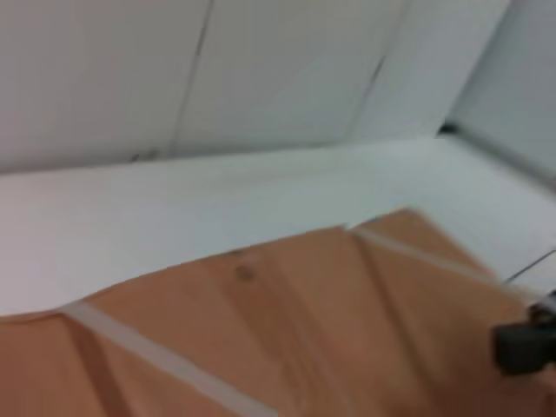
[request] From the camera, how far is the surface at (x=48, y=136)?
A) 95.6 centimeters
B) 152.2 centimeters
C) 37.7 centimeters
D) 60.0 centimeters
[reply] D
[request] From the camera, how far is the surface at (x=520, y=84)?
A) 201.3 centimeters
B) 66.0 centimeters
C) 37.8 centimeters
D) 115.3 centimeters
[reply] D
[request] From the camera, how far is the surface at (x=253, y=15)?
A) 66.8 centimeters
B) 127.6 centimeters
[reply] A
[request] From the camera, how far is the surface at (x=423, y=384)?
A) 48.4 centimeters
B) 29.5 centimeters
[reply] A
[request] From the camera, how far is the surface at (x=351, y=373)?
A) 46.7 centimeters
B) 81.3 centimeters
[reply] A
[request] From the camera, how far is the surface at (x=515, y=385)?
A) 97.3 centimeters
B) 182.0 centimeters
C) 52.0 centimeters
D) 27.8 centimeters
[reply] C
